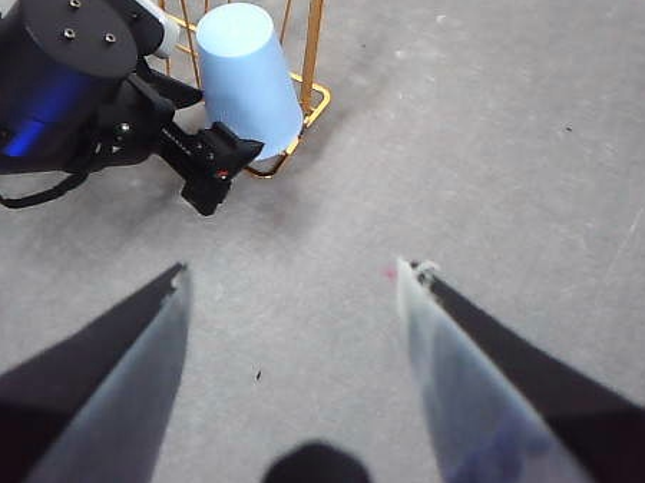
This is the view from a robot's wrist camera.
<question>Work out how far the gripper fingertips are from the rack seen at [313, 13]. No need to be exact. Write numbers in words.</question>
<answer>fifteen inches</answer>
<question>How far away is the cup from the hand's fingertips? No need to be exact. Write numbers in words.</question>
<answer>thirteen inches</answer>
